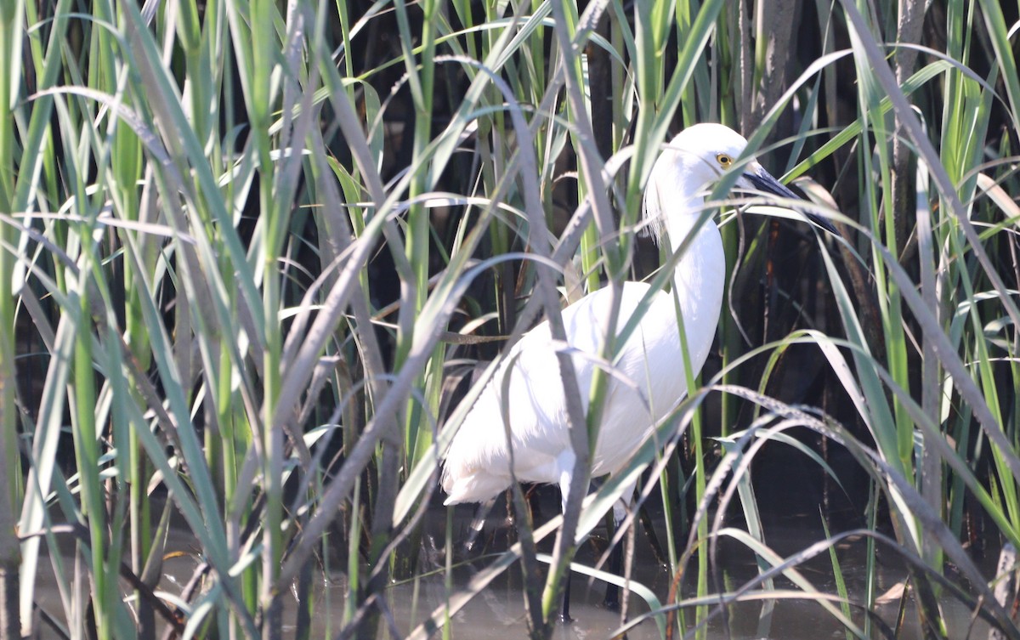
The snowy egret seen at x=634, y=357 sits 117.3 cm from the camera.
